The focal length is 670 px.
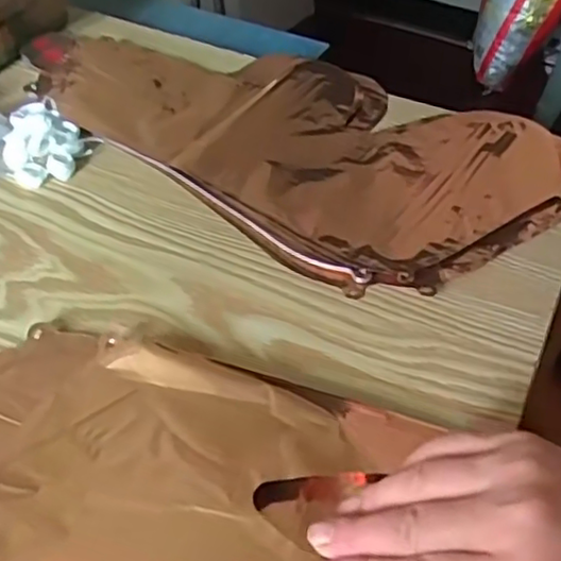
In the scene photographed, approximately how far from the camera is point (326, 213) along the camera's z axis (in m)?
0.473

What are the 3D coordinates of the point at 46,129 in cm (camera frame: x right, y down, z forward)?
(-17.9, -11.6, 52.2)

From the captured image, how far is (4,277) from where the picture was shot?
1.440 feet

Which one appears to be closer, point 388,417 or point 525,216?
point 388,417

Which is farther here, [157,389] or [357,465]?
[157,389]

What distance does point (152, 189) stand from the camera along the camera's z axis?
0.498 metres

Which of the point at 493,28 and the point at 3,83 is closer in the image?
the point at 3,83

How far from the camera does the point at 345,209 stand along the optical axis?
0.474 m

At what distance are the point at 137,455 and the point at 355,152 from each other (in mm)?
290

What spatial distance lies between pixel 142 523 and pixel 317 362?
0.125 meters

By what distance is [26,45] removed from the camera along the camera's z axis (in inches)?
24.53

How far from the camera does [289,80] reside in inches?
23.15

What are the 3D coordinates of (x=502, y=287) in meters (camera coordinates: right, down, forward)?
(0.142, 0.004, 0.421)

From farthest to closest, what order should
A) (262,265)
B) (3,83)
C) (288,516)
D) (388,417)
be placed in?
(3,83) → (262,265) → (388,417) → (288,516)

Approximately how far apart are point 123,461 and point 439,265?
223 mm

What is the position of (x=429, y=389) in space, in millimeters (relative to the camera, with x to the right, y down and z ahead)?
(83, 60, 370)

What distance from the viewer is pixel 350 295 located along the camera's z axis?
41.9 centimetres

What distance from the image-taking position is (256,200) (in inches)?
18.79

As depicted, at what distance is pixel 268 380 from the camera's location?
364 millimetres

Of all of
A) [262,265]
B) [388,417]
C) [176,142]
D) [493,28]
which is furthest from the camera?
[493,28]

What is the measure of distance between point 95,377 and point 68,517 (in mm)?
77

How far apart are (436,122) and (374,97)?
0.069 metres

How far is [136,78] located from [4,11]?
12.8cm
